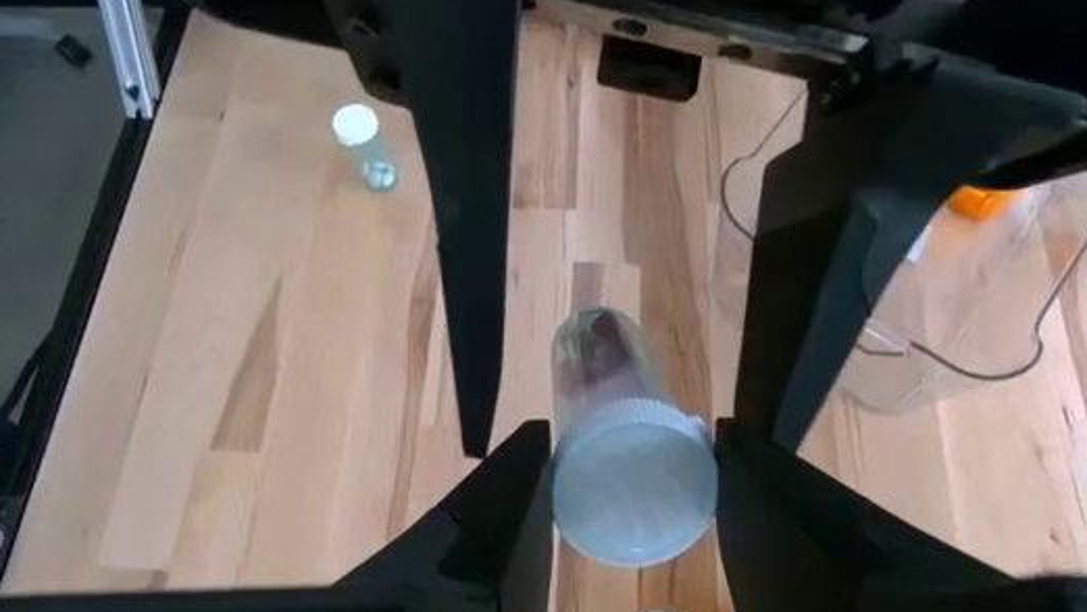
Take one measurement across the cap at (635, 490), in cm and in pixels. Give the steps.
Real span ≈ 2.6 cm
Edges: (635, 398), (635, 567)
Apparent span = 567 - 398 = 169 px
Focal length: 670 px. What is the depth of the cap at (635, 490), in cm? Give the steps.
Distance from the camera = focal length * real span / apparent span = 670 * 2.6 / 169 = 10.3 cm
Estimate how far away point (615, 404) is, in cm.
10.3
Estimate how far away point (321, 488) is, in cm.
39.0
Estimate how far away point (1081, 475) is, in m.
0.383
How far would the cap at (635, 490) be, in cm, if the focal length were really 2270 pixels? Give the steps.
Distance from the camera = focal length * real span / apparent span = 2270 * 2.6 / 169 = 34.9 cm
